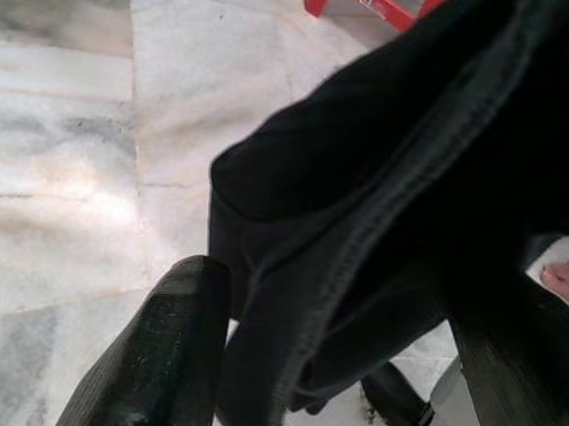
Input: For this image, determine the depth of the black cloth at (373, 232).
Output: 75 millimeters.
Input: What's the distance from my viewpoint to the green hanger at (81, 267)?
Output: Can't see any green hanger.
